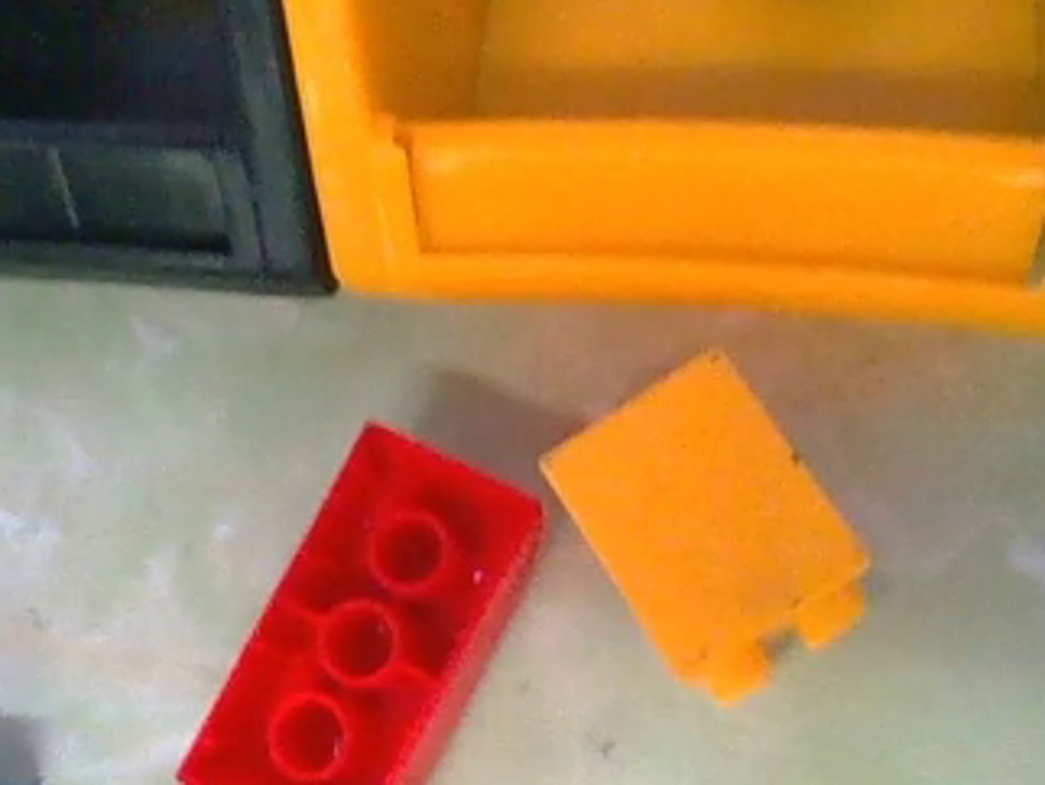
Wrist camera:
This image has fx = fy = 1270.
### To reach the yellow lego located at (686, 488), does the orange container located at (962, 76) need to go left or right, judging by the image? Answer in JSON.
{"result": "left"}

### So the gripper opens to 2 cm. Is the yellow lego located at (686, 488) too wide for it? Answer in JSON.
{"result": true}

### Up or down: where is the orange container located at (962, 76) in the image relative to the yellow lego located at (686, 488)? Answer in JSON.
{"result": "up"}

